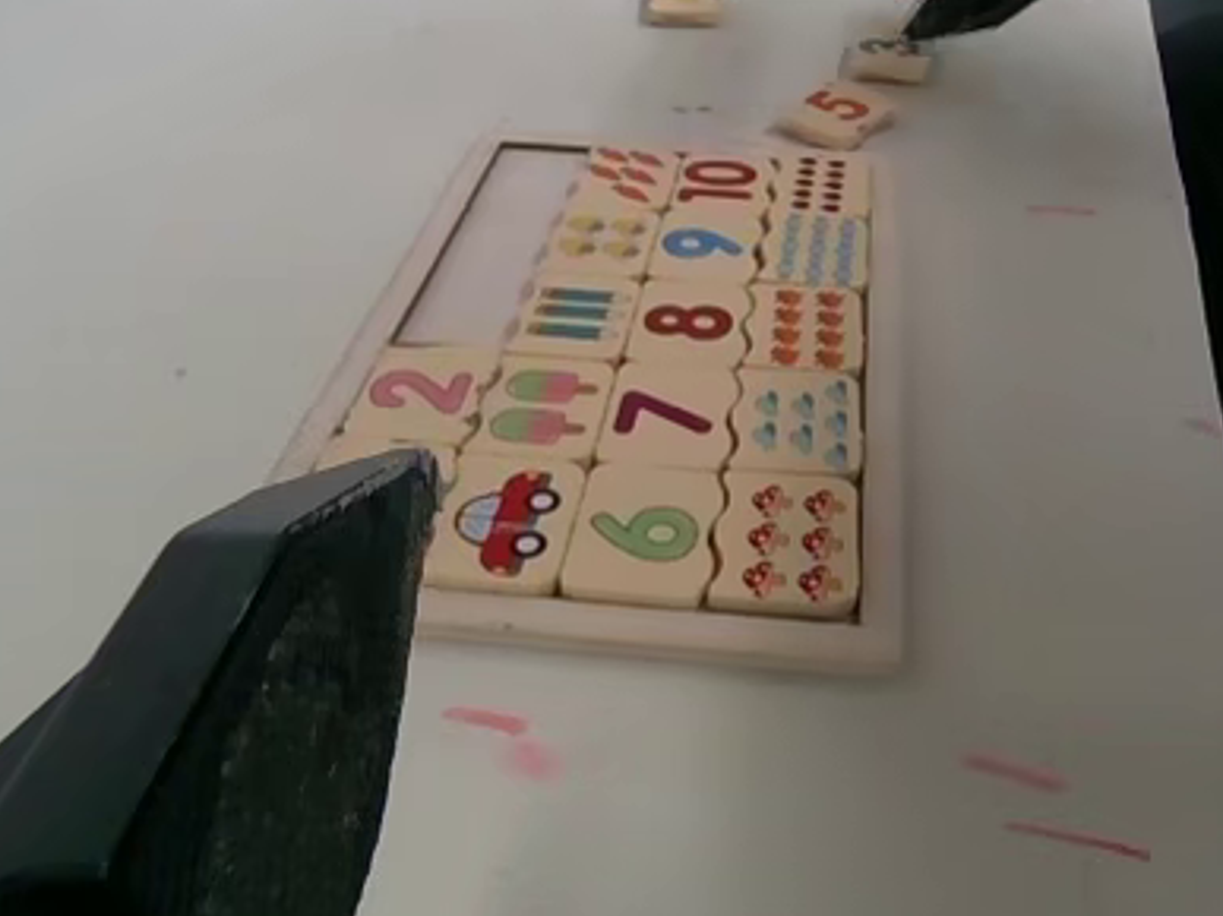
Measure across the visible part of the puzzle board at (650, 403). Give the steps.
Real size ≈ 12.9 cm
Opposite edges: (326, 391), (898, 413)
Size in the image = √((898 − 326)² + (413 − 391)²) = 572 px
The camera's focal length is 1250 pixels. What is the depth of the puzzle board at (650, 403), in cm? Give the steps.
Depth = focal length × real size / size in the image = 1250 × 12.9 / 572 = 28.2 cm
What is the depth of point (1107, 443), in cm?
27.9
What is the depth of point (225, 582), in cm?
6.9
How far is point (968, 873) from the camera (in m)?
0.19
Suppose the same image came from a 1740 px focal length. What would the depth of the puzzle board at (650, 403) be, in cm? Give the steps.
Depth = focal length × real size / size in the image = 1740 × 12.9 / 572 = 39.2 cm
